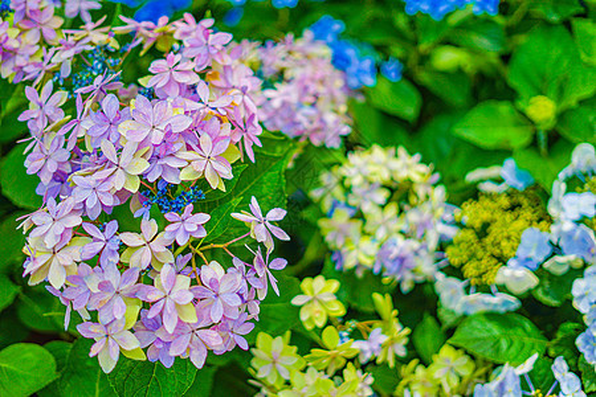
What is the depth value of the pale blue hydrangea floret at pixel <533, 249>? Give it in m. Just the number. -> 0.660
